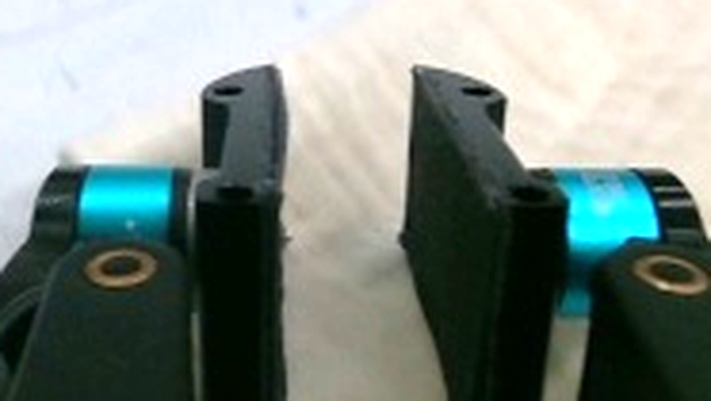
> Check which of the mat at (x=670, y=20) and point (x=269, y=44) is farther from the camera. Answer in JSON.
{"answer": "mat at (x=670, y=20)"}
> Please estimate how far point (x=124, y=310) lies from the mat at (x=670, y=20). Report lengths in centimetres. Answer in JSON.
{"answer_cm": 14.0}
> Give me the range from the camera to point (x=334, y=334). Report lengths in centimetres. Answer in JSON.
{"answer_cm": 10.3}
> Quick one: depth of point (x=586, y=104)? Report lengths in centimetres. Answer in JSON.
{"answer_cm": 14.9}
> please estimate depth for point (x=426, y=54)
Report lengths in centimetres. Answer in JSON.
{"answer_cm": 14.9}
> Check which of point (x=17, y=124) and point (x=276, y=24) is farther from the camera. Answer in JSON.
{"answer": "point (x=276, y=24)"}
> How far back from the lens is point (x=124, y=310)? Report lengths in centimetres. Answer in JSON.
{"answer_cm": 6.4}
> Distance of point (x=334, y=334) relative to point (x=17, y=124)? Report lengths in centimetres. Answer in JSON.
{"answer_cm": 6.4}
